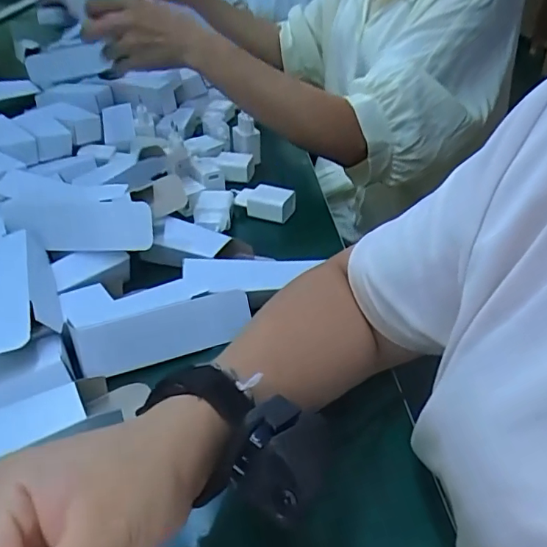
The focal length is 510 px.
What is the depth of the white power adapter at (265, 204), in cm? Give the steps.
Endpoints: (235, 196), (295, 209)
Real span: about 7.1 cm
Apparent span = sqrt((295 - 235)^2 + (209 - 196)^2) = 61 px
Distance from the camera = focal length * real span / apparent span = 510 * 7.1 / 61 = 59.4 cm
